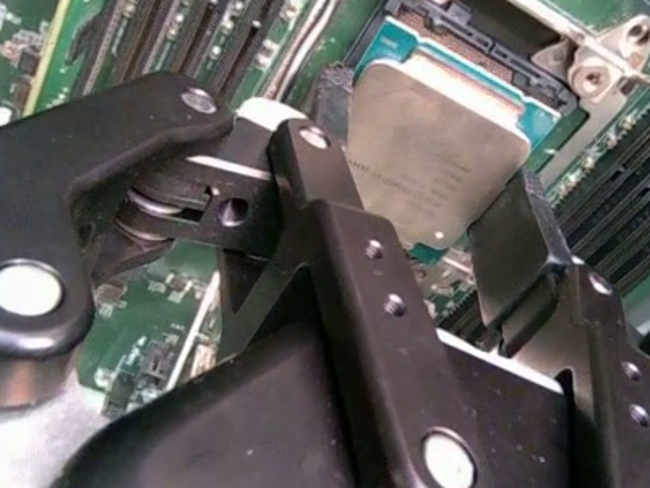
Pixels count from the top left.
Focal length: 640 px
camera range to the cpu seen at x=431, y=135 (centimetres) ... 14.0
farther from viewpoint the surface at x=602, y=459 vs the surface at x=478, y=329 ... surface at x=478, y=329
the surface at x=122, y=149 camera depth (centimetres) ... 8.6
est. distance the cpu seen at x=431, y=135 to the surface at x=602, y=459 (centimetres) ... 8.2
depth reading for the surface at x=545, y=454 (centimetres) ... 8.0
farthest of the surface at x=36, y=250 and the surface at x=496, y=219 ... surface at x=496, y=219
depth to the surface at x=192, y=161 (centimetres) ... 10.2
